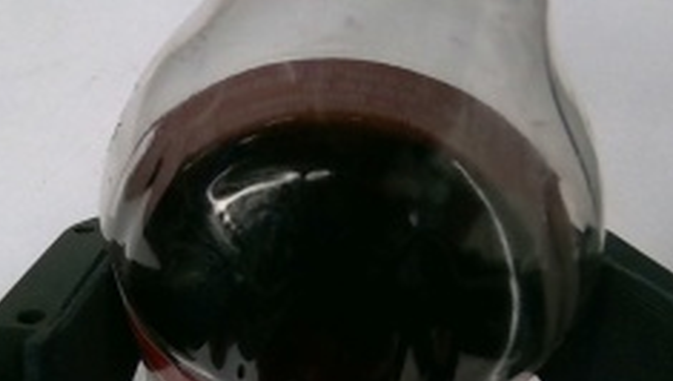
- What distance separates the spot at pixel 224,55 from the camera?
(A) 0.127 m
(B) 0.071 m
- B
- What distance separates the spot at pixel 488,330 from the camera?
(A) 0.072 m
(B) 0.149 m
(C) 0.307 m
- A
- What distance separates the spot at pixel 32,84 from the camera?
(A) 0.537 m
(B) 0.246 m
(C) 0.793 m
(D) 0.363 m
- B
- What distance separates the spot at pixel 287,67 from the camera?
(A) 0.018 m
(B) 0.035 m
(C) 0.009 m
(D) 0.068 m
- D
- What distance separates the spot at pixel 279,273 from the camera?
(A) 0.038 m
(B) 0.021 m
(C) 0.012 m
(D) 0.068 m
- D
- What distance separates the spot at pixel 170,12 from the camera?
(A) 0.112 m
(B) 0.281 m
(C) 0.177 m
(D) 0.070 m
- B
